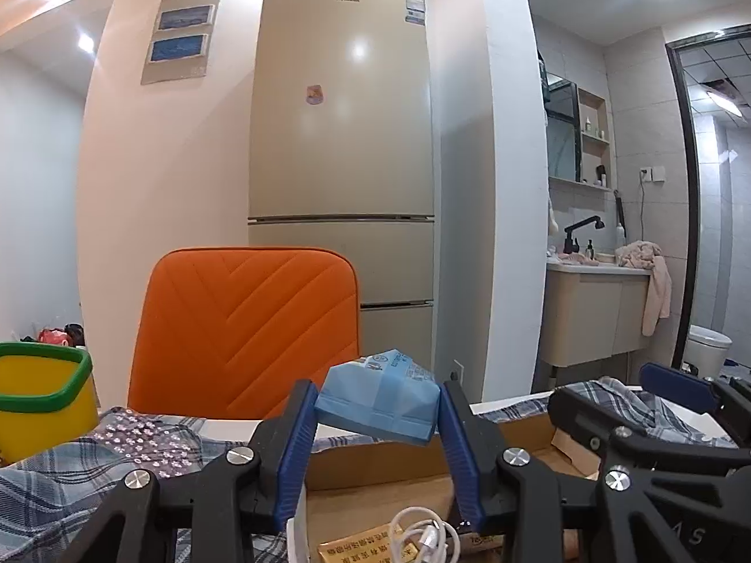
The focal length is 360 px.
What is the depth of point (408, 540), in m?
0.164
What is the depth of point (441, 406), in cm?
11.1
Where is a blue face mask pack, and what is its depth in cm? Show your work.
Position in the image: (382, 395)
Endpoints: (325, 378), (437, 406)
Size in pixels = sqrt((437 - 325)**2 + (406 - 378)**2) = 115 px
Real size ~ 3.8 cm
Distance = focal length * real size / size in pixels = 360 * 3.8 / 115 = 11.9 cm
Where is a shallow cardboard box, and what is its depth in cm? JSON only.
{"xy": [354, 486], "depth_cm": 24.3}
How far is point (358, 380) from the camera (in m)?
0.113
